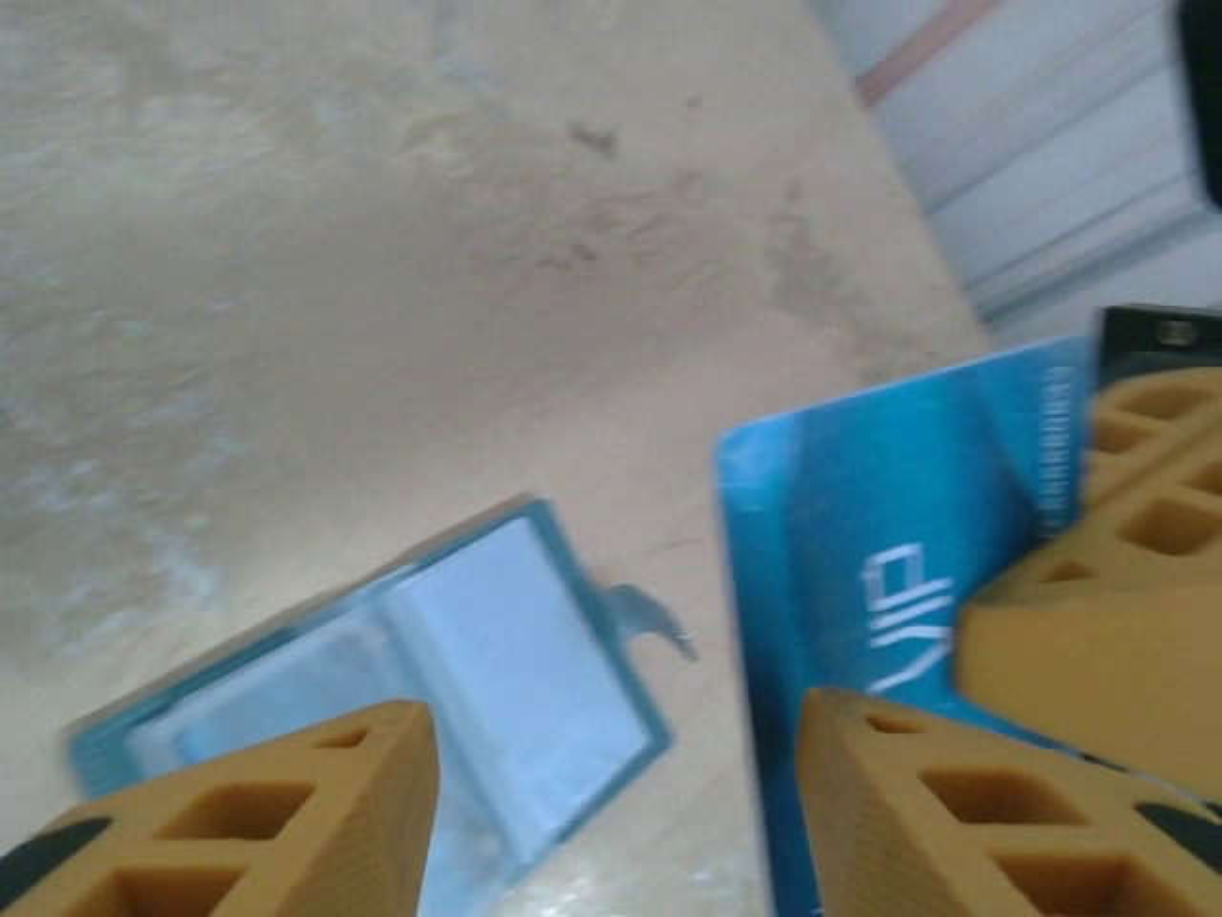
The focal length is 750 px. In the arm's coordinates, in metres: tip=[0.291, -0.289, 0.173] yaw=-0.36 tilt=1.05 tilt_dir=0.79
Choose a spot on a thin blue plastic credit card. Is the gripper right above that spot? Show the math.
Thin blue plastic credit card: at (888, 554)
Where the gripper would land: (283, 775)
Offset right in the picture ≈ 0.022 m
Offset up in the picture ≈ 0.019 m
Picture right, in the arm's axes = (cos(yaw), sin(yaw)) = (cos(-0.36), sin(-0.36)) = (0.936, -0.352)
Picture up, in the arm's axes = (-sin(yaw), cos(yaw)) = (0.352, 0.936)
Move = offset right × picture right + offset up × picture up = 0.022 × (0.936, -0.352) + 0.019 × (0.352, 0.936) = (0.027, 0.010) m
Goal = tip + move = (0.291, -0.289) + (0.027, 0.010) = (0.318, -0.279) m
Distance to move = √(0.027² + 0.010²) = 0.029 m
Lined up (within 0.02 m)? 0.029 ≥ 0.02, so no
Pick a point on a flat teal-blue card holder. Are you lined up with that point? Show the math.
Flat teal-blue card holder: at (480, 690)
Where the gripper would land: (283, 775)
Offset right in the picture ≈ 0.055 m
Offset up in the picture ≈ 0.028 m
Picture right, in the arm's axes = (cos(yaw), sin(yaw)) = (cos(-0.36), sin(-0.36)) = (0.936, -0.352)
Picture up, in the arm's axes = (-sin(yaw), cos(yaw)) = (0.352, 0.936)
Move = offset right × picture right + offset up × picture up = 0.055 × (0.936, -0.352) + 0.028 × (0.352, 0.936) = (0.061, 0.007) m
Goal = tip + move = (0.291, -0.289) + (0.061, 0.007) = (0.352, -0.282) m
Distance to move = √(0.061² + 0.007²) = 0.061 m
Lined up (within 0.02 m)? 0.061 ≥ 0.02, so no
